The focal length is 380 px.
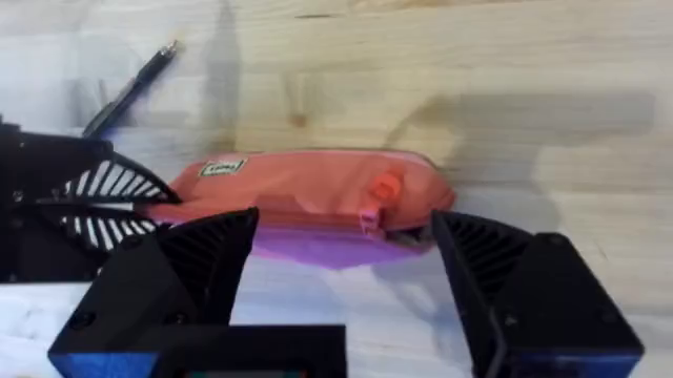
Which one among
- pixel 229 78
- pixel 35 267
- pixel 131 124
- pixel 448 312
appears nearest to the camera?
pixel 35 267

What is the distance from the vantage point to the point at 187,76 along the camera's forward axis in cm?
34.6

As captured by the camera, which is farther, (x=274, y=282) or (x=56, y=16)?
(x=56, y=16)

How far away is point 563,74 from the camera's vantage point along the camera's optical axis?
0.916ft

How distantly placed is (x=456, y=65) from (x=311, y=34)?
0.393 feet

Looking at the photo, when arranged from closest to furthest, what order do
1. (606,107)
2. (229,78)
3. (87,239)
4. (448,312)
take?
(87,239) < (606,107) < (448,312) < (229,78)

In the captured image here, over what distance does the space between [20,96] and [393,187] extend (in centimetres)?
39.9

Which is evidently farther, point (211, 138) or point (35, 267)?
point (211, 138)

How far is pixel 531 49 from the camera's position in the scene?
0.282 meters

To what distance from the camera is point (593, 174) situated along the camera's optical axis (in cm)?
28.1

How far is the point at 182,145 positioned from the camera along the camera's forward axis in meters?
0.354

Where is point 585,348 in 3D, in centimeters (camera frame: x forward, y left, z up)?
(9.8, -6.2, -4.2)

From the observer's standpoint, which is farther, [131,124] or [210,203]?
[131,124]

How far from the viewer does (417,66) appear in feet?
0.987

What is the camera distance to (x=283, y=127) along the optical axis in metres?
0.330

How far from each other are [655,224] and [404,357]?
0.705 feet

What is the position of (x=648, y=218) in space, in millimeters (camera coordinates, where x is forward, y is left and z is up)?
(275, -220, -26)

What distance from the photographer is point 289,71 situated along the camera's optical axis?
1.066 ft

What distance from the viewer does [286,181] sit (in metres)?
0.262

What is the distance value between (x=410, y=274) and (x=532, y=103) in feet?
0.534

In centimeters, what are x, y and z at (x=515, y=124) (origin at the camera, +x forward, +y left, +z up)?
(28.9, -13.1, 4.5)

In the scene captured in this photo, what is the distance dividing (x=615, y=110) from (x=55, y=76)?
0.492 meters

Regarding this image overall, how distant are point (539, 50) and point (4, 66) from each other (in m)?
0.500
